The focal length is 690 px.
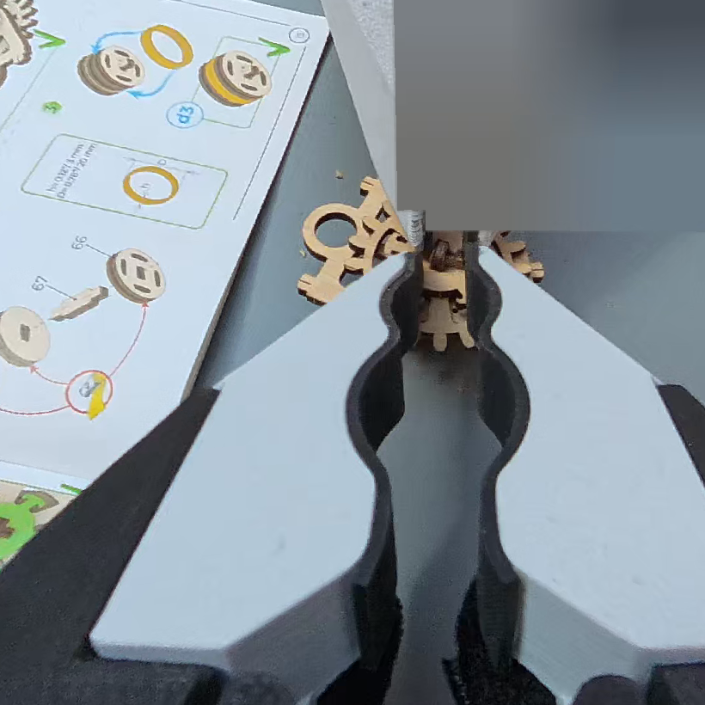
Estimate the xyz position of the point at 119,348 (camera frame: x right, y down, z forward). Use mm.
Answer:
(-52, -2, 172)

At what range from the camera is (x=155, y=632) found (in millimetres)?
70

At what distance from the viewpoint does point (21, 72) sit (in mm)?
210

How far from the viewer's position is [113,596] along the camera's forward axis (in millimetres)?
74

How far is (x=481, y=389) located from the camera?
10.8 cm

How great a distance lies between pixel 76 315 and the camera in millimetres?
176

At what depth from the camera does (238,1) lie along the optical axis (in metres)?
0.223

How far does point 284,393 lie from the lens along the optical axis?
97mm

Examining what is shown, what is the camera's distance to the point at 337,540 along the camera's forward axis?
76 millimetres

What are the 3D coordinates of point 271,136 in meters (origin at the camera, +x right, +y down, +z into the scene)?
(-0.021, -0.063, 0.202)

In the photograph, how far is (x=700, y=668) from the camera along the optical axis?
6.0cm

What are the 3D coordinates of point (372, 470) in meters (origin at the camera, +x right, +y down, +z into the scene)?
(0.003, 0.014, 0.084)
